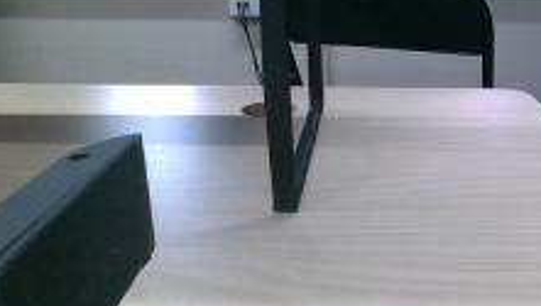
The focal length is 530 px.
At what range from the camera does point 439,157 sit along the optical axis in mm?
384

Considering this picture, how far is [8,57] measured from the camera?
179.6 centimetres

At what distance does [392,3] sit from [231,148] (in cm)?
63.2

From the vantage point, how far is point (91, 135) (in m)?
0.475

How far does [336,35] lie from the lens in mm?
1042

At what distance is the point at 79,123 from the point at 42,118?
1.68 inches

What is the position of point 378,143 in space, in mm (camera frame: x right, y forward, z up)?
(86, 419, 8)

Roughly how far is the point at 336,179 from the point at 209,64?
1.398 meters

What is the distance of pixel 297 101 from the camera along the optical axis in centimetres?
54.1

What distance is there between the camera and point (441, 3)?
88.6 cm

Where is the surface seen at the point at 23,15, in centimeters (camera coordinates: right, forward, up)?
(-75.1, 173.9, 42.6)

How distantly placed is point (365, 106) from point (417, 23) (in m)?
0.483

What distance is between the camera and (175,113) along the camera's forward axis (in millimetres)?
521

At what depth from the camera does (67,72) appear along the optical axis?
1785mm

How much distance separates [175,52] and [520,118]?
4.505ft

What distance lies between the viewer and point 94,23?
67.33 inches

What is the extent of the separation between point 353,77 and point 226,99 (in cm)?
101.6

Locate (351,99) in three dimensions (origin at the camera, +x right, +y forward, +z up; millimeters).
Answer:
(86, 553, 57)
